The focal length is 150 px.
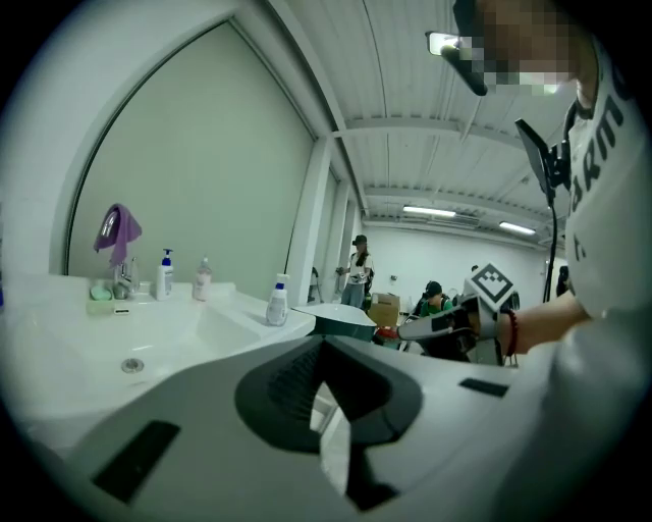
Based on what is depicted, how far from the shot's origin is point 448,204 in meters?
2.586

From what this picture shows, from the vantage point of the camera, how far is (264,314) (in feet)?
1.640

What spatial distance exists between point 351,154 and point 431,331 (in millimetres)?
2419

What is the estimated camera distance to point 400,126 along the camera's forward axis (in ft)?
4.201

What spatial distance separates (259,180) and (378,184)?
2602 mm

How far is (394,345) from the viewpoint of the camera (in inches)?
55.02

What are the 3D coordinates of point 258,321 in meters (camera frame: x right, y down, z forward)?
(-0.204, 0.188, 0.442)

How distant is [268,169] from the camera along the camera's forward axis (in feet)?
3.515

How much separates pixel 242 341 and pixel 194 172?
837 mm

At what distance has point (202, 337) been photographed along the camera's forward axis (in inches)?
16.64

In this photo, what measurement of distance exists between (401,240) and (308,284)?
323.4 centimetres

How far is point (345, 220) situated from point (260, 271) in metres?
2.446

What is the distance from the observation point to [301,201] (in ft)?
5.118

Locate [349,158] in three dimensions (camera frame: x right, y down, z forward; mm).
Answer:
(394, -1546, 2030)

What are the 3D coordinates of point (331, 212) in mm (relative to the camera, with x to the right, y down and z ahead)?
(132, -810, 2457)

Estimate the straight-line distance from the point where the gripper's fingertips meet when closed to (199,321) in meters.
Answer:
0.591

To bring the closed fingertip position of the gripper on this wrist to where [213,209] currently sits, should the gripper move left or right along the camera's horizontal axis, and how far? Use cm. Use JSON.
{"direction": "left", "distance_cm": 63.6}

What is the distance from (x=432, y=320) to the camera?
18.8 centimetres

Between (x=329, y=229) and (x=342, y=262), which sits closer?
(x=329, y=229)

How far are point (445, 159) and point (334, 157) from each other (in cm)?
170.0

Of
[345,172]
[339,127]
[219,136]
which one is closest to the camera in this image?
[219,136]

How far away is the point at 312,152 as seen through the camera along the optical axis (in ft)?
5.222

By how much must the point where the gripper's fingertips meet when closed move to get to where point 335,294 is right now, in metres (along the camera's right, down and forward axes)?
(0.196, 0.496, 2.446)

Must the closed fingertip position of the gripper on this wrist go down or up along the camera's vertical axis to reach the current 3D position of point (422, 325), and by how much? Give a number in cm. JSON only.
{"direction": "down", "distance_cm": 4.1}

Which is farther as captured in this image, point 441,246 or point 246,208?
point 441,246

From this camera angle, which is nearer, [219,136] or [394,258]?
[219,136]

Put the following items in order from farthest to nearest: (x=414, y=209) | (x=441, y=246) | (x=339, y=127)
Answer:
(x=441, y=246) → (x=414, y=209) → (x=339, y=127)
